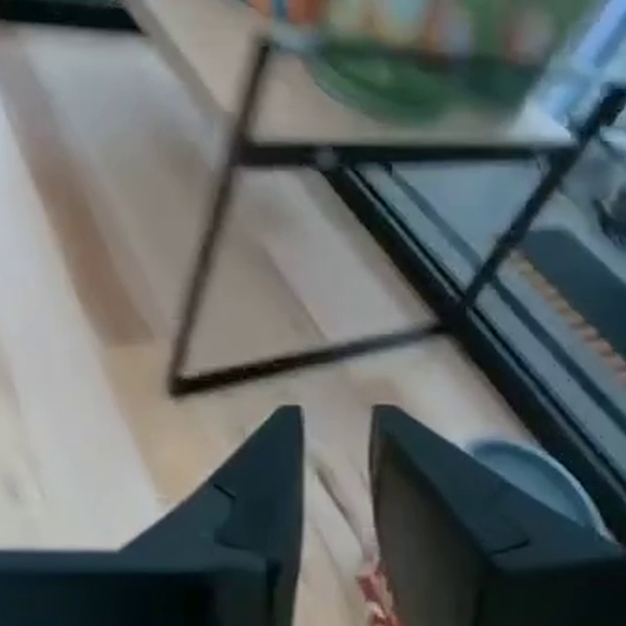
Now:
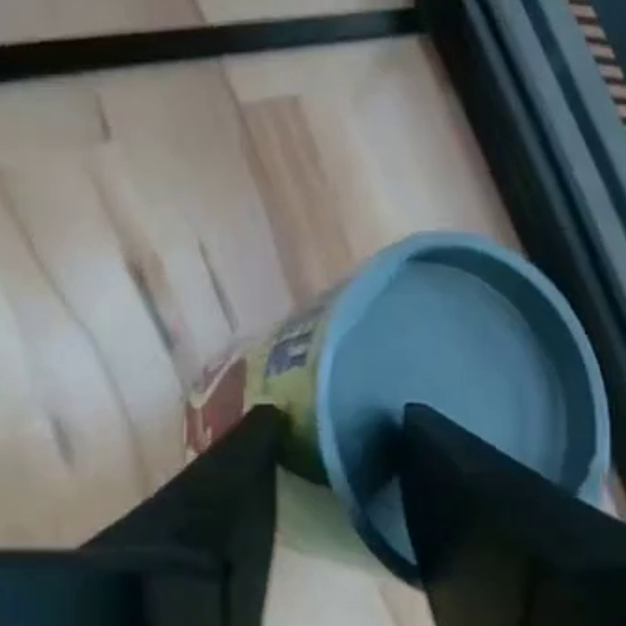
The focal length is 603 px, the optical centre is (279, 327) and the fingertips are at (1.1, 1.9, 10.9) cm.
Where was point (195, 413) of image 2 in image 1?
[370, 579]
